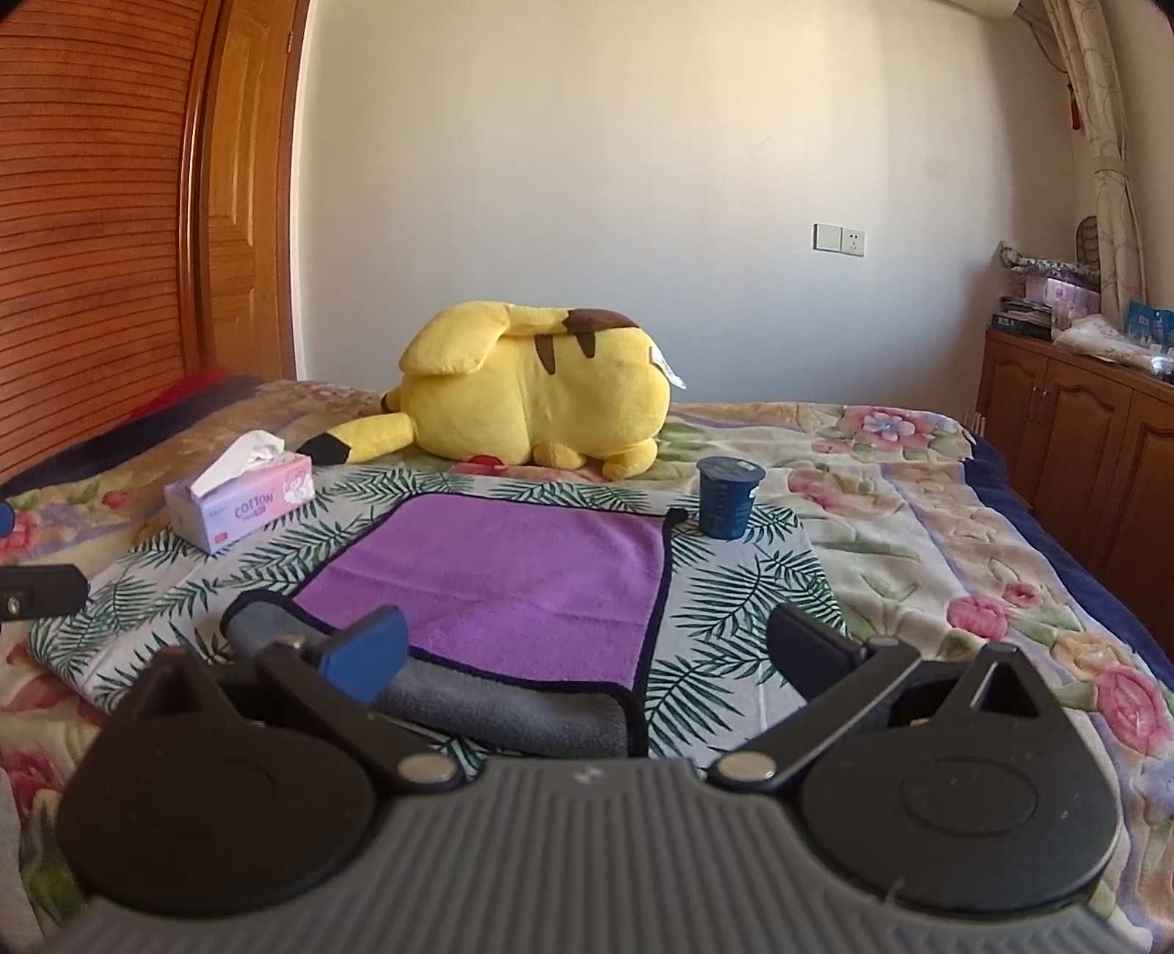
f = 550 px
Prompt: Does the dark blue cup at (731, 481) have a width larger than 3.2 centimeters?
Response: Yes

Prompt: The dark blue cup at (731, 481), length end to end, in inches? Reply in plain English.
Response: Based on the photo, the length of the dark blue cup at (731, 481) is estimated at 3.2 inches.

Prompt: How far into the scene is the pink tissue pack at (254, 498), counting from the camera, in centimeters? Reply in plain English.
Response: Relative to the camera, the pink tissue pack at (254, 498) sits at a depth of 46.9 centimeters.

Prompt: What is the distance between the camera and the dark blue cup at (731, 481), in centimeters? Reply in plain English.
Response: Seen from the camera, the dark blue cup at (731, 481) lies at a depth of 49.1 centimeters.

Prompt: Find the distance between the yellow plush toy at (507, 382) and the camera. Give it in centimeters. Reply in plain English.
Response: The depth of the yellow plush toy at (507, 382) is 70.5 centimeters.

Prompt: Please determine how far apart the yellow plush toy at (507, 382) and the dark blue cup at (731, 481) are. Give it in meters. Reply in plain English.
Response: Taking depth into account, the yellow plush toy at (507, 382) and the dark blue cup at (731, 481) are 0.346 meters apart.

